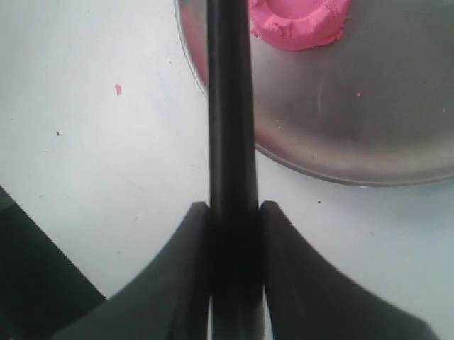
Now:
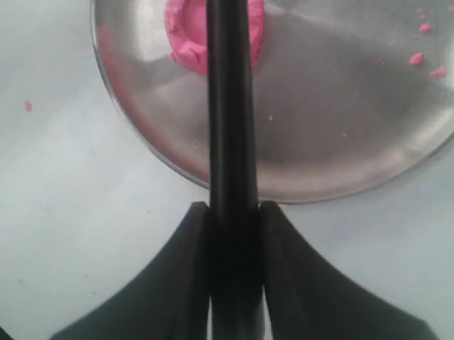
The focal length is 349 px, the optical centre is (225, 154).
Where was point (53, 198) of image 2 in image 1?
[141, 174]
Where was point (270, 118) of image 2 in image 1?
[358, 95]
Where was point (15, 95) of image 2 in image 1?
[106, 78]
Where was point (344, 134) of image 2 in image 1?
[443, 111]
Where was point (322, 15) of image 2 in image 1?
out of view
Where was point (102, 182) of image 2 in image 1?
[185, 160]
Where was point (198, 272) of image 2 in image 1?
on the gripper
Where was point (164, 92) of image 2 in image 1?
hidden
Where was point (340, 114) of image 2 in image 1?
[439, 89]
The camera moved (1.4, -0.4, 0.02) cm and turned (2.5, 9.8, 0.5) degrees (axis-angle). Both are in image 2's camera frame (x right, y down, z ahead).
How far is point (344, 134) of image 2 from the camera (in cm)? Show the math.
Match in image 1: (443, 111)
Lens distortion: small
With the camera's turn undone = (443, 111) rotated by (-2.5, -9.8, -0.5) degrees = (366, 128)
Parallax in x = 366 - 344 = 22 px
Pixels from centre = 366 - 225 = 141 px
Depth = (focal length × move right - pixels from centre × move ahead) / parallax = (349 × 1.4 - 141 × 0.02) / 22 = (488.6 - 2.82) / 22 = 485.78 / 22 = 22.1 cm
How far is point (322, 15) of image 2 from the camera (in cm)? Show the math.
Match in image 1: out of view, so can't triangulate
Depth by eye ≈ 23.4 cm
